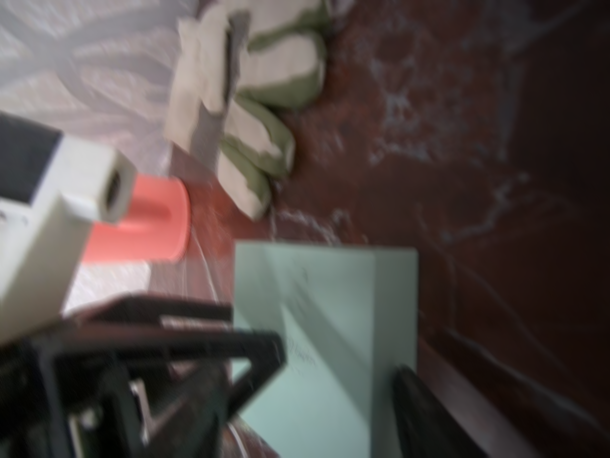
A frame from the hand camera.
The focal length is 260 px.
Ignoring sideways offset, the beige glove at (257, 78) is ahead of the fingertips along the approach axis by 5.6 in.
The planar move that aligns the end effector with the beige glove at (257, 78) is 1.4 in left and 3.8 in up.
